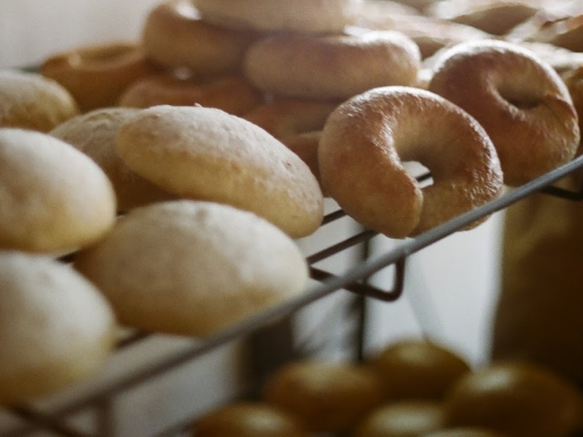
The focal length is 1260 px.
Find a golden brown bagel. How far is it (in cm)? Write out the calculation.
Location: (397, 140)
Edge pixels: (319, 148), (502, 174)
Size in pixels = sqrt((502 - 319)**2 + (174 - 148)**2) = 185 px
Actual size ~ 10.2 cm
Depth = focal length * actual size / size in pixels = 1260 * 10.2 / 185 = 69.5 cm
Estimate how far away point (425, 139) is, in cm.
72.5
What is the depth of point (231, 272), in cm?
56.7
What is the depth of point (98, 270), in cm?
57.3
